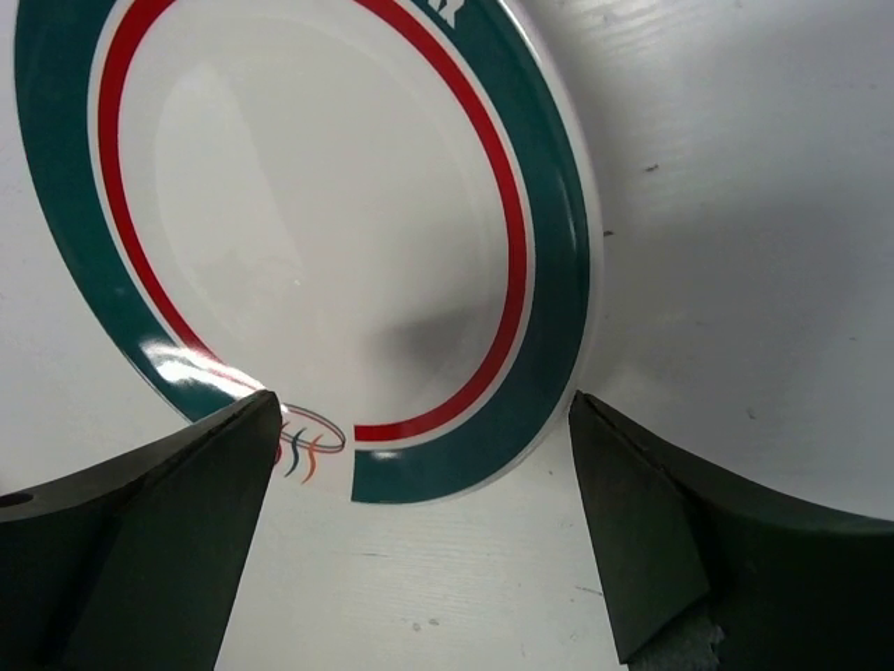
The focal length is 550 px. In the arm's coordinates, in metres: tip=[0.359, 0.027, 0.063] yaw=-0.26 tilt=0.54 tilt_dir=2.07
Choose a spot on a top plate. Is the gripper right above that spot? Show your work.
Top plate: at (327, 203)
Spot straight below the gripper: (466, 350)
Error right in the image ≈ -0.050 m
Error up in the image ≈ 0.040 m
Image right, in the arm's axes = (cos(yaw), sin(yaw)) = (cos(-0.26), sin(-0.26)) = (0.966, -0.257)
Image up, in the arm's axes = (-sin(yaw), cos(yaw)) = (0.257, 0.966)
Move = error right × image right + error up × image up = -0.050 × (0.966, -0.257) + 0.040 × (0.257, 0.966) = (-0.038, 0.051) m
New position = tip + move = (0.359, 0.027) + (-0.038, 0.051) = (0.321, 0.078) m
Distance to move = √((-0.038)² + 0.051²) = 0.064 m
Lined up (within 0.02 m)? 0.064 ≥ 0.02, so no
